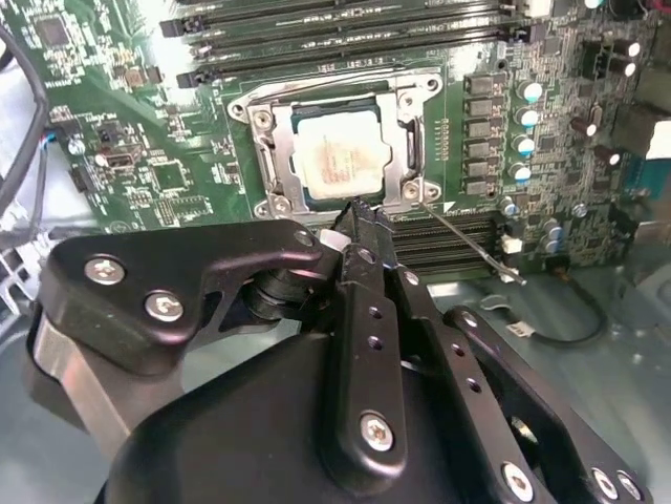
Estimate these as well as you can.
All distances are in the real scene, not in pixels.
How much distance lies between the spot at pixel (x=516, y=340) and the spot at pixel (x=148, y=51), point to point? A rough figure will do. 23 centimeters
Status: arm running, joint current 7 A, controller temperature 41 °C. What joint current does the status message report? 7 A
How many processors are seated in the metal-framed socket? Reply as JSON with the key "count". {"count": 1}
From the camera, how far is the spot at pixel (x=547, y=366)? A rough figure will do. 20 centimeters
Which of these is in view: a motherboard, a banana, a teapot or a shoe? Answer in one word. Motherboard
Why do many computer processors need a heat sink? A heat sink draws heat away from the processor so that it doesn't overheat.
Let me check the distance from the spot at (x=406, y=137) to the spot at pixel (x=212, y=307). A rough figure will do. 14 centimeters
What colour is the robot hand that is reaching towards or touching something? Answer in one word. Black
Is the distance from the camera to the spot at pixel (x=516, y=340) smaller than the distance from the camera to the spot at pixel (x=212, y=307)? nope
